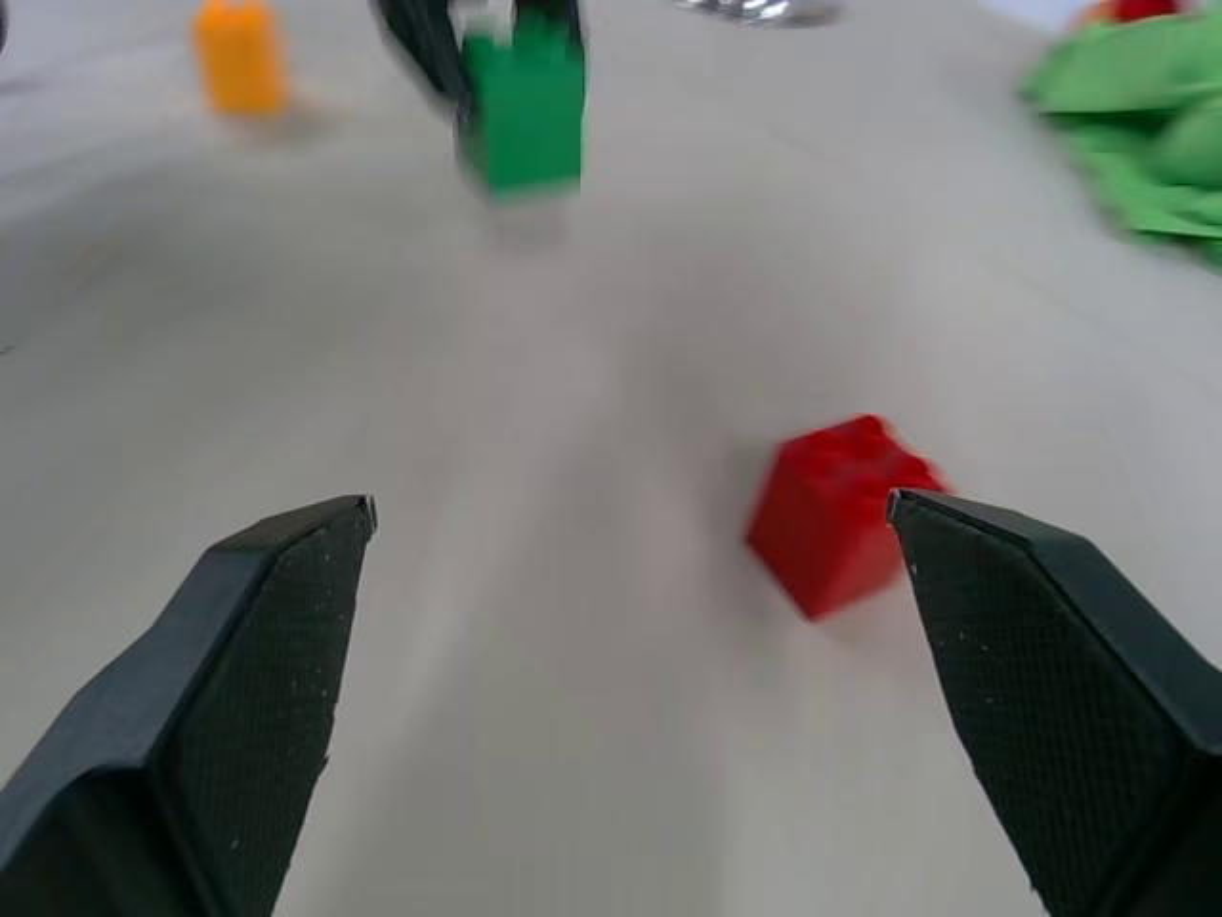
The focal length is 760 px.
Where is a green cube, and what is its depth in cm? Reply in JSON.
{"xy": [520, 142], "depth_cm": 24.1}
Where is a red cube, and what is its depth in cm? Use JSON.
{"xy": [821, 533], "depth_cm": 18.1}
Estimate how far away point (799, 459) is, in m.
0.184
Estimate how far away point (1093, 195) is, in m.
0.407
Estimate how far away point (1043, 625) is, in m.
0.069
